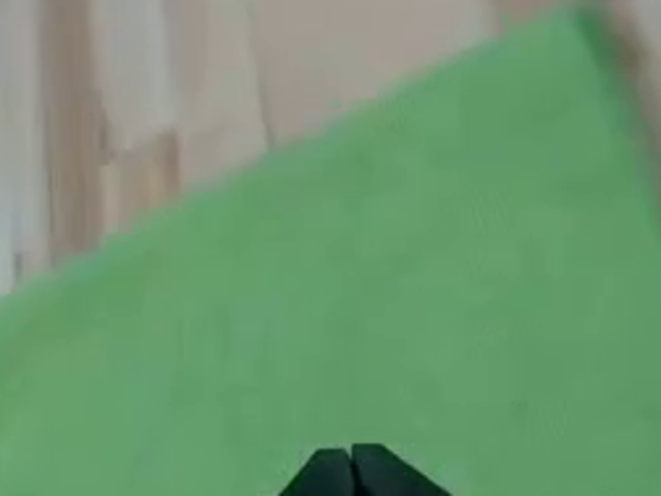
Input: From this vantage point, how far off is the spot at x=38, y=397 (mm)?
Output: Roughly 353 millimetres.
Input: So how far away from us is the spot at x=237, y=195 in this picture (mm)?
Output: About 328 millimetres from the camera.
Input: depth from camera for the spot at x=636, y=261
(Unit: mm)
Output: Roughly 242 millimetres from the viewpoint.
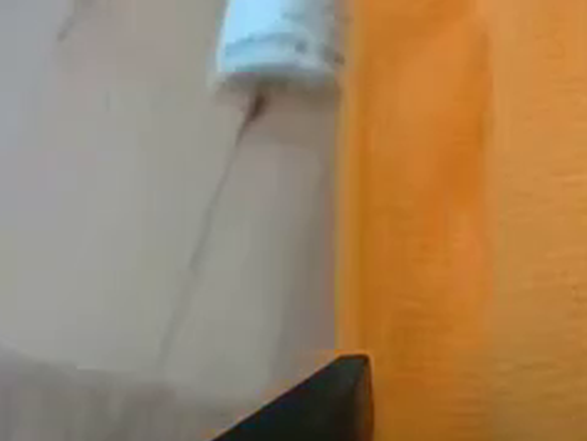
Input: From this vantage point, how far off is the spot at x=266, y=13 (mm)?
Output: Roughly 150 millimetres.
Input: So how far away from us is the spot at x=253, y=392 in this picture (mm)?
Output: About 127 millimetres from the camera.
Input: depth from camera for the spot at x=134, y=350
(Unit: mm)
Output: Roughly 127 millimetres from the viewpoint.
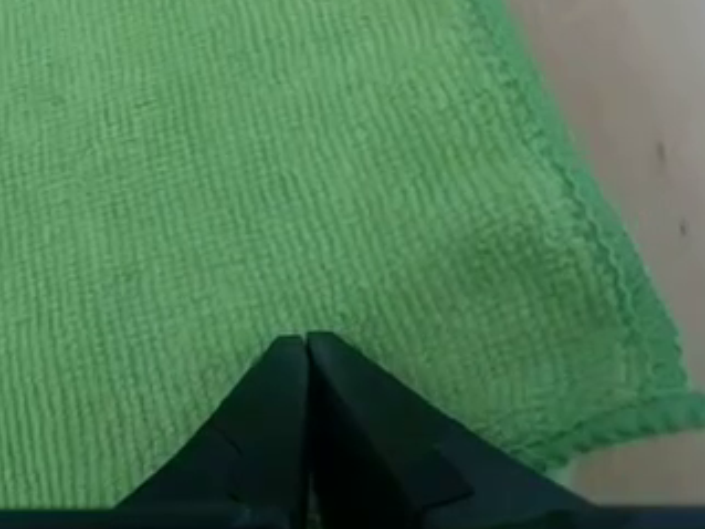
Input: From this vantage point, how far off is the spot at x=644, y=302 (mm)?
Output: Roughly 110 millimetres.
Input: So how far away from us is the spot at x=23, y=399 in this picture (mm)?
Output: About 114 millimetres from the camera.
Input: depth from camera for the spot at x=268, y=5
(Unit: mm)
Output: Roughly 132 millimetres from the viewpoint.
